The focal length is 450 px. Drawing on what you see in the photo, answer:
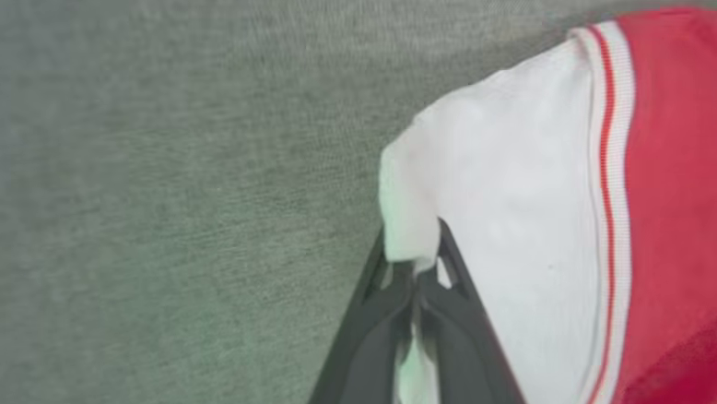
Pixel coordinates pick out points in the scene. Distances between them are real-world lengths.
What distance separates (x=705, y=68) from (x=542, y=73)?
0.065 meters

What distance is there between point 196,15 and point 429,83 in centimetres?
7.0

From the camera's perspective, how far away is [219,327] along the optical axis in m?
0.147

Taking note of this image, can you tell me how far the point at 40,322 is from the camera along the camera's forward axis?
0.138 m

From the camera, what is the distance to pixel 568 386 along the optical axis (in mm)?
150

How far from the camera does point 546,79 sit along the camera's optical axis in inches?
5.40

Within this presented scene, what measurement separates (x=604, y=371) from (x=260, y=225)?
12.6 cm

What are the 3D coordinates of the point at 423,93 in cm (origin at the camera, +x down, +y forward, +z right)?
(-3.4, 14.1, 2.0)

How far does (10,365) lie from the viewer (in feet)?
0.459

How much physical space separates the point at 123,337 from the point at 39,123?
0.209 feet

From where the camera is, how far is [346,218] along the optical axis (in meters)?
0.145

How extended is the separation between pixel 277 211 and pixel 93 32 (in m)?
0.069

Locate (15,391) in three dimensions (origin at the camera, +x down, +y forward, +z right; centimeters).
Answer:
(5.3, 14.2, -9.6)

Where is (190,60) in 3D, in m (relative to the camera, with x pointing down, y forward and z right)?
(-0.040, 0.130, -0.047)

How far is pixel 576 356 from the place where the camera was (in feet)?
0.491

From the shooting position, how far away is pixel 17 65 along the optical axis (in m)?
0.124

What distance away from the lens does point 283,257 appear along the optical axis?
0.145m

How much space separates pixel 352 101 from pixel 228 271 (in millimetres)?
63
